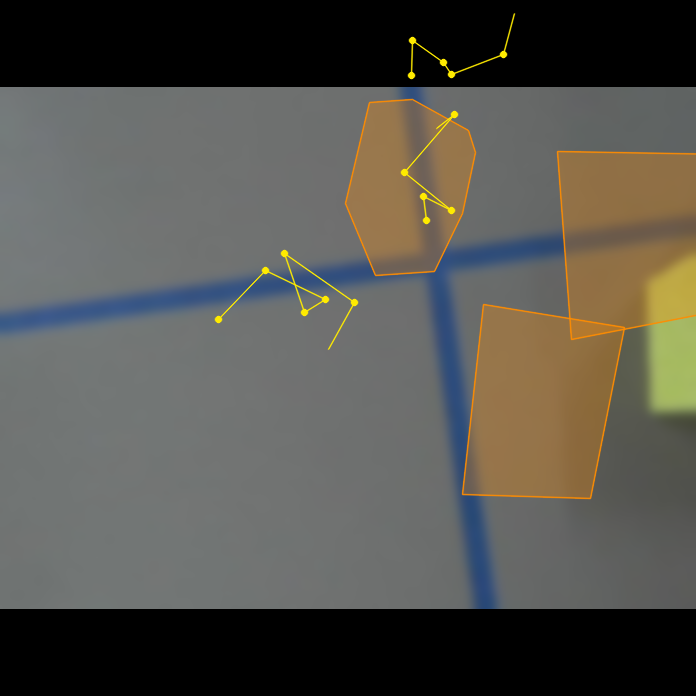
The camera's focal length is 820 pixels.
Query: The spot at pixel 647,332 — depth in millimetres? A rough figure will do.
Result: 381 mm
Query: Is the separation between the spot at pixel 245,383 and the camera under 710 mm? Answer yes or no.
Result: yes
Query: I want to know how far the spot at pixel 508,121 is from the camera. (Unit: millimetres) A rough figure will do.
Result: 392 mm
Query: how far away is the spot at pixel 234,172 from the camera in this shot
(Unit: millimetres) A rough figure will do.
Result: 394 mm
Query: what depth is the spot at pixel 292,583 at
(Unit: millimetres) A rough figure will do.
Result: 377 mm
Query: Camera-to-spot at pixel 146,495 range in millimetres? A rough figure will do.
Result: 383 mm
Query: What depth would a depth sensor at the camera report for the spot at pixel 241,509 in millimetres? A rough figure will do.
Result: 380 mm
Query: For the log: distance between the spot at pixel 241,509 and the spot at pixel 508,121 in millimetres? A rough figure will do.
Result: 223 mm
